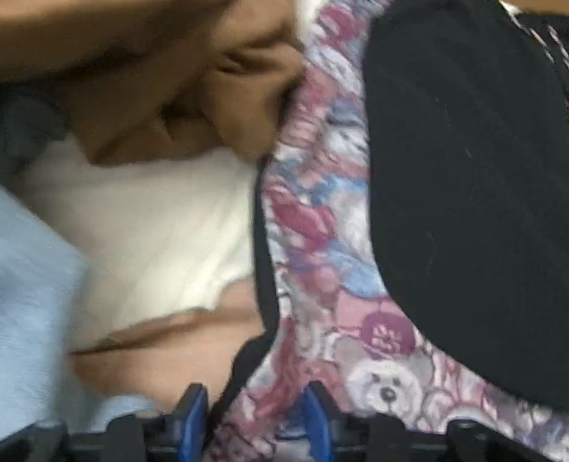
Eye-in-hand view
Give me the depth of pixel (507,410). (Unit: inches) Round it. Reply in plain English.
Depth: 7 inches.
Distance of pixel (66,185) from camera < 15 inches?
yes
please estimate depth for pixel (350,323)
(Unit: inches) Round it. Reply in plain English.
Looks like 8 inches.
Depth estimate for pixel (421,166), please. (Unit: inches) Round it. Reply in plain English.
It's roughly 10 inches from the lens.
What's the distance from my viewpoint to pixel (372,300) in inches? Round it. Reply in plain English.
Close to 8 inches.
Pixel (350,323) is how far from pixel (66,185) in inches? Round it. Reply in plain English.
Around 6 inches.
Find the real distance, not the image one, between pixel (507,410) and pixel (421,166). (Unit: inches) Round it. Reply in plain English.
roughly 6 inches
